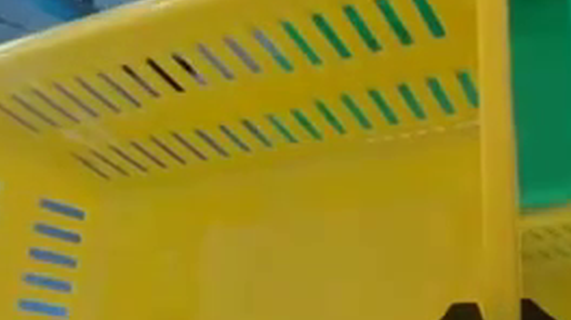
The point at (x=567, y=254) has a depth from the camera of 23.4 centimetres.
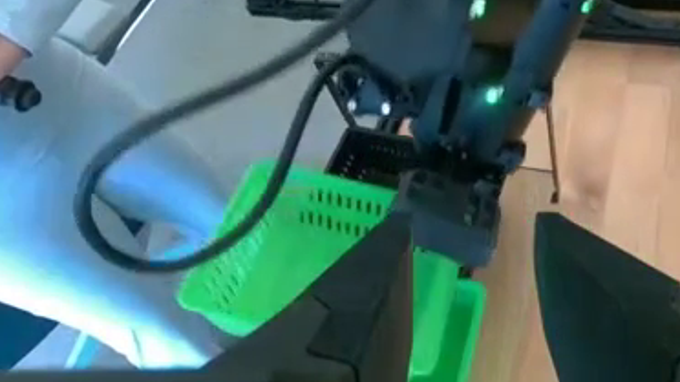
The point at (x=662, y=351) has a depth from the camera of 5.9 centimetres.
